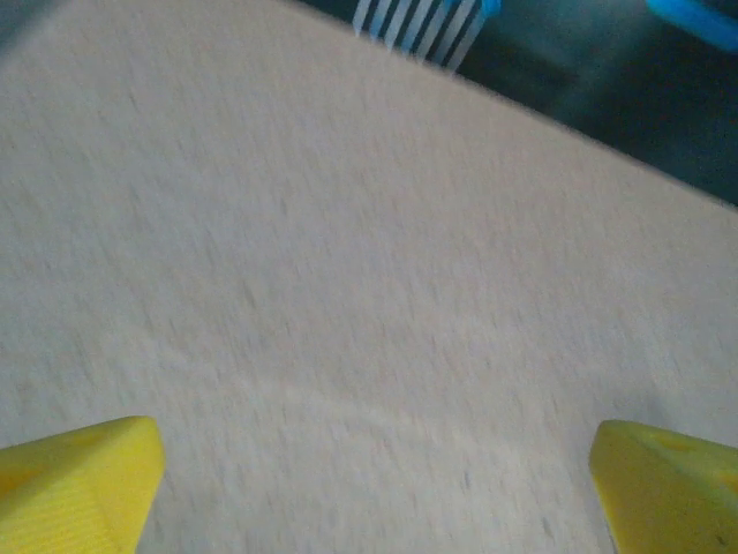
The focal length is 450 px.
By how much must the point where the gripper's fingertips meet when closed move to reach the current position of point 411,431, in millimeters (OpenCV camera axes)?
(27, 69, 206)

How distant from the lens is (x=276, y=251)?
324 mm

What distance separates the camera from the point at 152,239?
29.6cm

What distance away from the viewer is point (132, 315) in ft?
0.888

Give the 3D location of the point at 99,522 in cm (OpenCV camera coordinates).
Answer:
(-4.5, 4.1, 7.5)

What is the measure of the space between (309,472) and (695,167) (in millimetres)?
565

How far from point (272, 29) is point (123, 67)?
0.147 m

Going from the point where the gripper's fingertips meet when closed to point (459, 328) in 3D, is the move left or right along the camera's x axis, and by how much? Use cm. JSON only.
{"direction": "right", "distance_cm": 6.9}

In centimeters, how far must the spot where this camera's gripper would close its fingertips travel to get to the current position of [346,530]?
20.2

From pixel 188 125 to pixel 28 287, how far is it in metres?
0.164

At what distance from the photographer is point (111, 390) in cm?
24.9

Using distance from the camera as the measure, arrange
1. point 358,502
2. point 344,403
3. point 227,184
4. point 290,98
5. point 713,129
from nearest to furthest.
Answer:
point 358,502
point 344,403
point 227,184
point 290,98
point 713,129

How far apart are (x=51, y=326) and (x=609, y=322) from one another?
430 millimetres

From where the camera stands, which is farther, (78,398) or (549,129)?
(549,129)

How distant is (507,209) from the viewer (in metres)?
0.428

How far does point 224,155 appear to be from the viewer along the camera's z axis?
1.135 feet

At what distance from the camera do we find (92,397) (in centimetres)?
24.5

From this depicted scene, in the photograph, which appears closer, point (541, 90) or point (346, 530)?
point (346, 530)

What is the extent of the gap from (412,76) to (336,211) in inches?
8.16

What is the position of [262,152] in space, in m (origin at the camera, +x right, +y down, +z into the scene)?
(-0.085, -0.099, 0.359)

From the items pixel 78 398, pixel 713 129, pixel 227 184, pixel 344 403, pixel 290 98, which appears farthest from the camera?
pixel 713 129

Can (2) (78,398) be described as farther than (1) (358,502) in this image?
No

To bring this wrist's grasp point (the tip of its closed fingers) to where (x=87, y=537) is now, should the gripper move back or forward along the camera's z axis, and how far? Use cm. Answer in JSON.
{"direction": "back", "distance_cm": 2.2}

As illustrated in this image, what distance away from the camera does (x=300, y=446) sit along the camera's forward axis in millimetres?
271

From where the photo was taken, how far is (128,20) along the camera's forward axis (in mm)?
374

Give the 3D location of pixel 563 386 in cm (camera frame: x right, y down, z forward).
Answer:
(15.6, 8.8, 35.8)
